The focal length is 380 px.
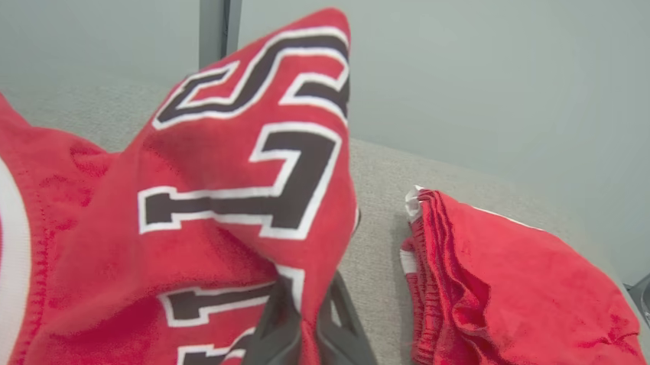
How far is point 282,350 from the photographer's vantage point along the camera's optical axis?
0.068 meters

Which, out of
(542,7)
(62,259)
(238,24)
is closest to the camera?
(62,259)

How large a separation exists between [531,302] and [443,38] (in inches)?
20.15

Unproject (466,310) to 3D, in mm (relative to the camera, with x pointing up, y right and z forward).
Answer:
(-64, 71, 185)

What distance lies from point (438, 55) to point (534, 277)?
1.600ft

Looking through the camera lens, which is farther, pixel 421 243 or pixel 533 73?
pixel 533 73

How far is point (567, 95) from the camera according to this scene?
66.1 centimetres

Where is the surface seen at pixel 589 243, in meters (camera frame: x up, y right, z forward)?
(-0.062, 0.269, 0.391)

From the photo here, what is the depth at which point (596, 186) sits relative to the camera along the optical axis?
0.745 m

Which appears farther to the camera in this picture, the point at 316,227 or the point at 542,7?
the point at 542,7

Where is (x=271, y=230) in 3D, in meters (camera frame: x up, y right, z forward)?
(-0.011, -0.012, 0.082)

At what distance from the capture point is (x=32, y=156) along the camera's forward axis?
142 mm

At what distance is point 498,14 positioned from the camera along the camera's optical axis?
0.611 meters

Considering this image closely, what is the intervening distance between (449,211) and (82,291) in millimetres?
203

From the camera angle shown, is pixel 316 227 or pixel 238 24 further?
pixel 238 24

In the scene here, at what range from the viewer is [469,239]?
0.751 feet

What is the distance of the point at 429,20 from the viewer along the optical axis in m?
0.625

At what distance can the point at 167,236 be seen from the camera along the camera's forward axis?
0.310ft

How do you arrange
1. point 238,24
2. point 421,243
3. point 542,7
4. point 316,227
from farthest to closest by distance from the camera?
1. point 238,24
2. point 542,7
3. point 421,243
4. point 316,227

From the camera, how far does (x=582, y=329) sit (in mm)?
231

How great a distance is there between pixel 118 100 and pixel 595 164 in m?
0.775

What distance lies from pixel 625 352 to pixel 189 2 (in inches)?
28.10

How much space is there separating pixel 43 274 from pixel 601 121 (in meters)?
0.801
